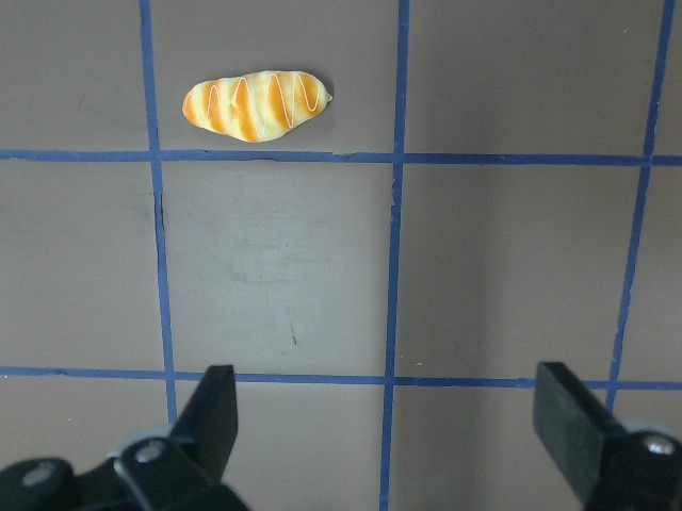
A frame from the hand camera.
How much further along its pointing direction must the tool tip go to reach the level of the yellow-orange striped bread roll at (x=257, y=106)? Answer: The gripper's remaining advance to be level with the yellow-orange striped bread roll at (x=257, y=106) is 31.1cm.
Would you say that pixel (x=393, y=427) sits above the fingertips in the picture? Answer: No.
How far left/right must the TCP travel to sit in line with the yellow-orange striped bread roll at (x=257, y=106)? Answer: The sideways correction needed to align the end effector with the yellow-orange striped bread roll at (x=257, y=106) is 10.1cm to the left.
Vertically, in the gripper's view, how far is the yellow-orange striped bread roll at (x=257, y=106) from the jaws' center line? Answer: Relative to where the jaws point in the wrist view, the yellow-orange striped bread roll at (x=257, y=106) is 10.8cm up.
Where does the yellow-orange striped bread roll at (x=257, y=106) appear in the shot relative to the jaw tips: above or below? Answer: The yellow-orange striped bread roll at (x=257, y=106) appears above the jaw tips in the shot.
